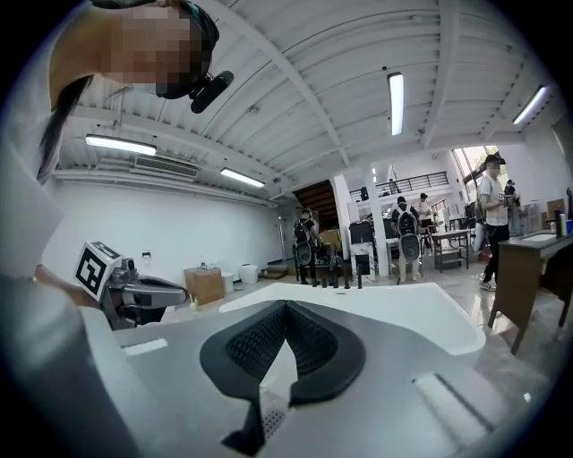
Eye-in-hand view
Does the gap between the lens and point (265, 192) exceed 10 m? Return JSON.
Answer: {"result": false}
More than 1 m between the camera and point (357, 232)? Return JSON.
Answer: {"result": true}
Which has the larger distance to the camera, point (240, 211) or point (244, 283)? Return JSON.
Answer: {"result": "point (240, 211)"}
